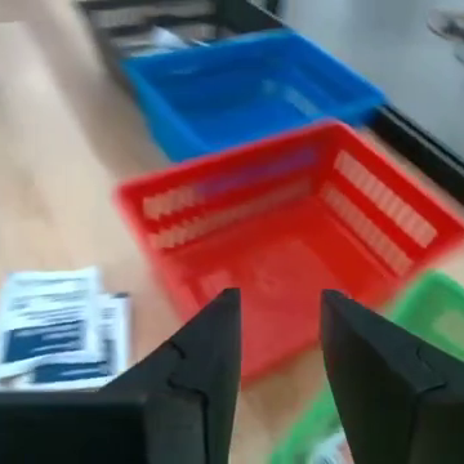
> If an object at the centre and the green basket at (440, 311) were listed from right to left, would the green basket at (440, 311) be listed before or after the centre object?
before
> Would you need to subtract from the green basket at (440, 311)'s x-coordinate to reach the centre's x?
yes
